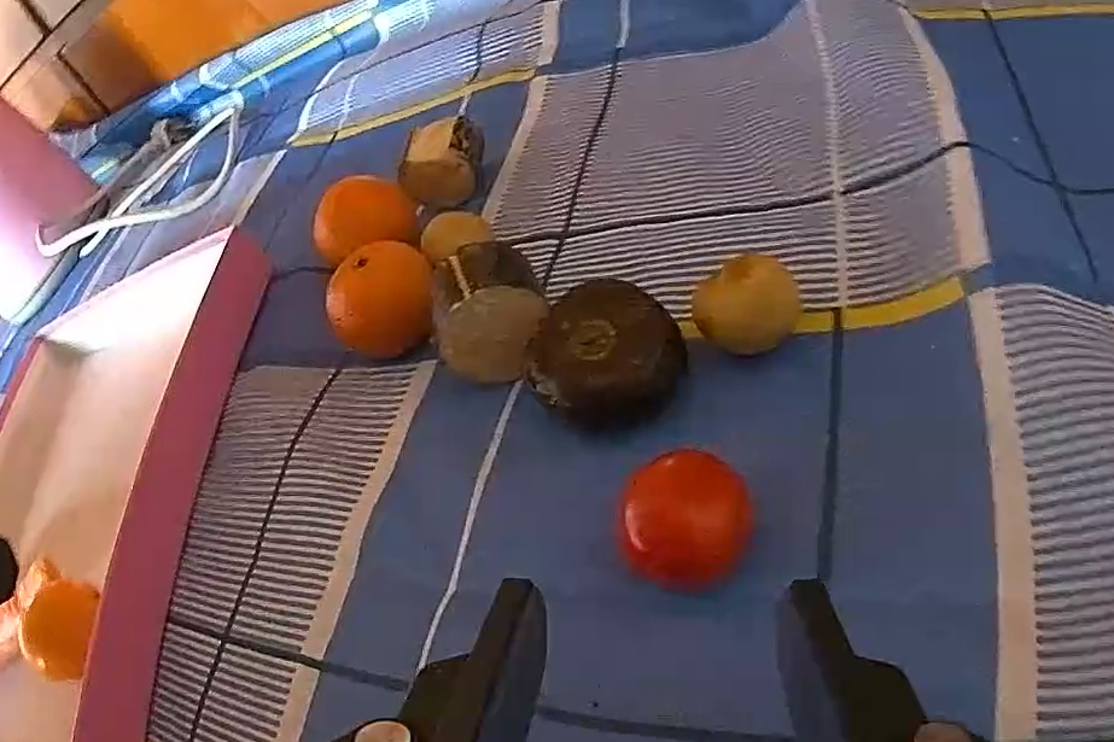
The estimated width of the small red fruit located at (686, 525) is 0.028 metres.
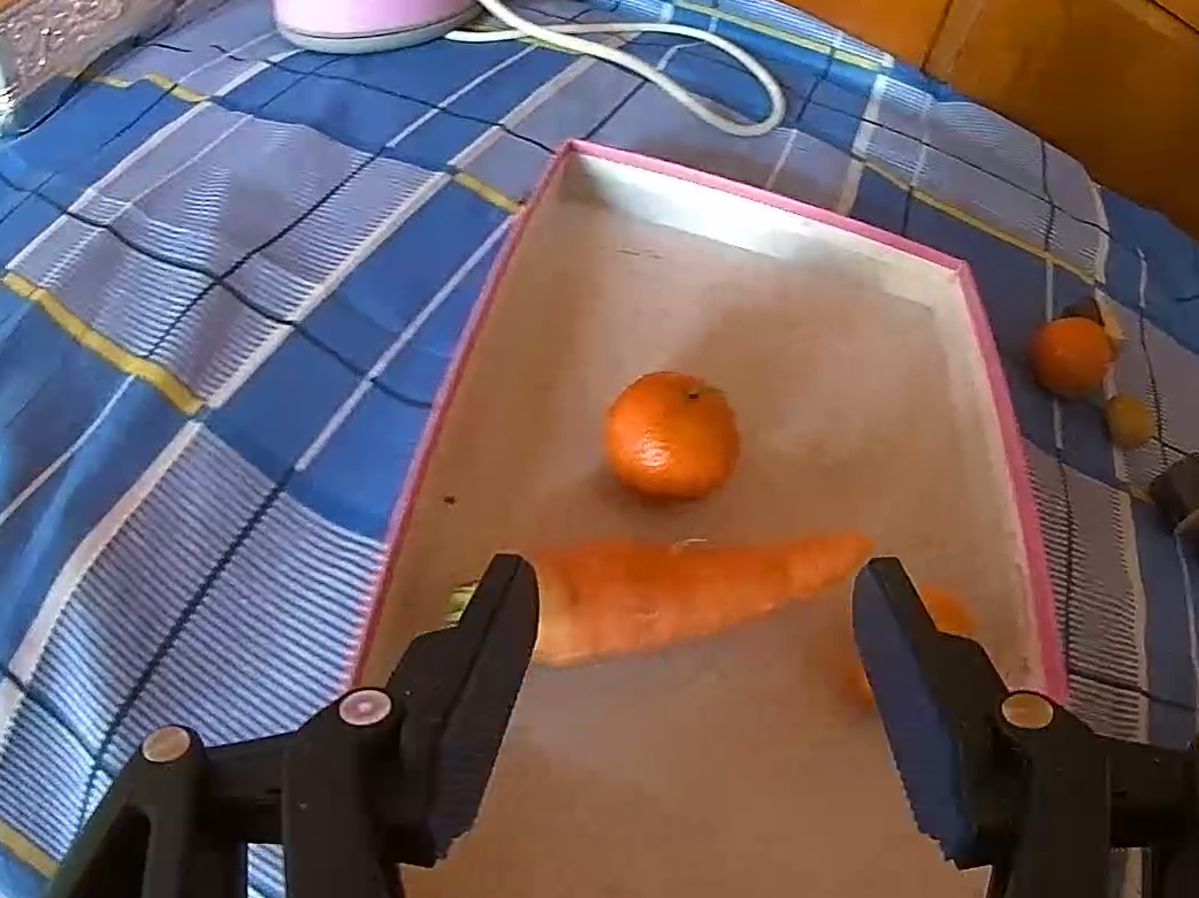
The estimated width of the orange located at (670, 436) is 0.037 metres.
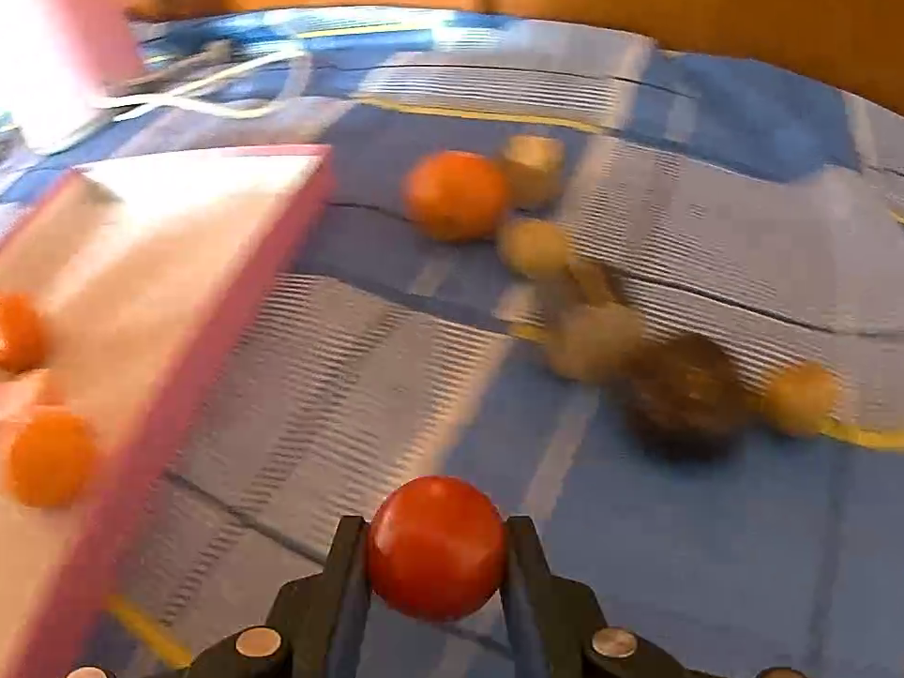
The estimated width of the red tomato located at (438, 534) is 0.027 metres.
